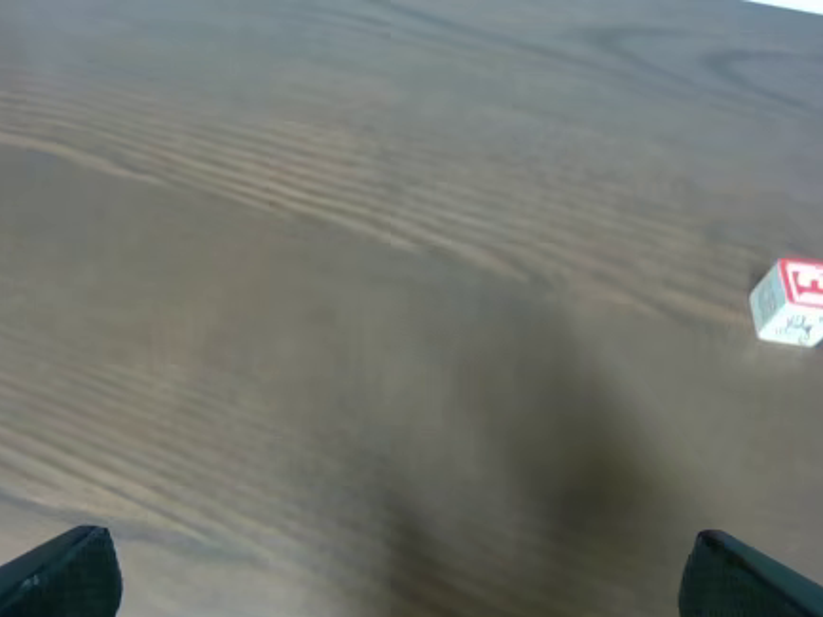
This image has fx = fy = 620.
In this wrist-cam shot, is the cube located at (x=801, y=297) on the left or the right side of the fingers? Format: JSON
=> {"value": "right"}
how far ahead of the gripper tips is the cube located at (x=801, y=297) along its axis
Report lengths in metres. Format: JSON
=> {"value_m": 0.205}
